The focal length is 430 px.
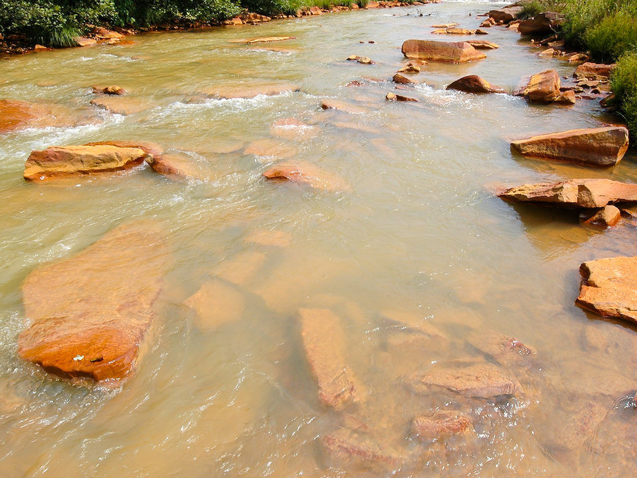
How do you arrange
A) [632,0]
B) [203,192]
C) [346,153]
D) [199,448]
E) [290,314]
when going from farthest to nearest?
[632,0] → [346,153] → [203,192] → [290,314] → [199,448]

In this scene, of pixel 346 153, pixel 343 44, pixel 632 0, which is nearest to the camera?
pixel 346 153

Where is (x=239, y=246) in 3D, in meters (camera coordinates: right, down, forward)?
(-0.79, 0.08, 4.31)

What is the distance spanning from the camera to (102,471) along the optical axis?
235 cm

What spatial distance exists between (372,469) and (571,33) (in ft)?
52.6

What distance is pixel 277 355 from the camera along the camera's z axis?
10.2 ft

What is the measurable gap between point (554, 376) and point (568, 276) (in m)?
1.36

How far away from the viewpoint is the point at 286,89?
9.76 metres

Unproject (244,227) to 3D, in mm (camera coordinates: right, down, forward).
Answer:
(-806, -124, 4629)

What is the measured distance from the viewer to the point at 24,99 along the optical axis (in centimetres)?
873

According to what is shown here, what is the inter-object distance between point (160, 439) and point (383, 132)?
6.03 metres

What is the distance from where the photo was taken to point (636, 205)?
5.21 meters

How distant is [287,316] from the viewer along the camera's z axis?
345 centimetres

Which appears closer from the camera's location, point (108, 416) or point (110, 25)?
point (108, 416)

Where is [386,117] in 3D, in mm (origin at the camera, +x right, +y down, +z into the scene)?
(1260, -2268, 8117)

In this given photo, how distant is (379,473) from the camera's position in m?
2.39

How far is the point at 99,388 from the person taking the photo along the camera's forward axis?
2786 mm

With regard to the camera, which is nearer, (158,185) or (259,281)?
(259,281)

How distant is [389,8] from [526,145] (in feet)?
101

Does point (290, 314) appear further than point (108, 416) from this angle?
Yes

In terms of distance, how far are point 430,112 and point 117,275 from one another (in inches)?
262

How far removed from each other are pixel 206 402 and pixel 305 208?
2.74m

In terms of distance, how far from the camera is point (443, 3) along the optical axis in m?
37.9
